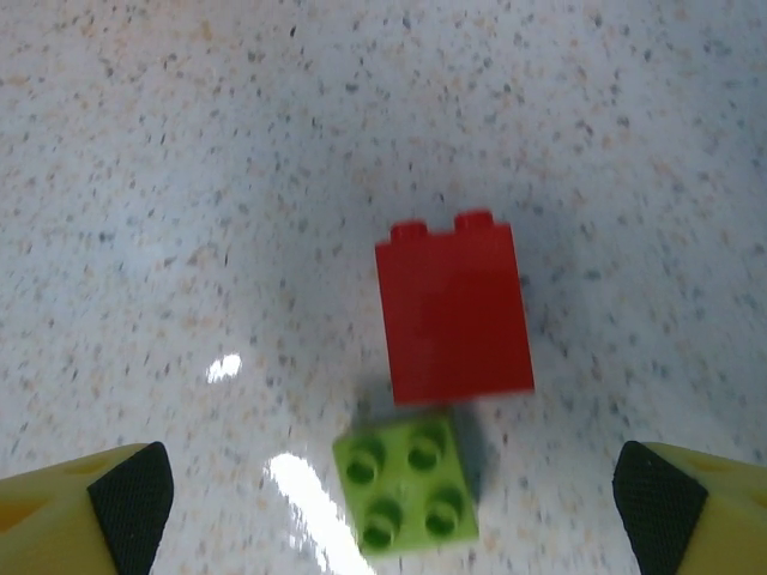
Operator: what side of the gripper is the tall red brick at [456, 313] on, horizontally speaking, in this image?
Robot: right
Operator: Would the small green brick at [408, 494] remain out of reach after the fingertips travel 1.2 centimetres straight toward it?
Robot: yes
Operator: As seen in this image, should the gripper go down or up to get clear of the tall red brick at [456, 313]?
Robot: down
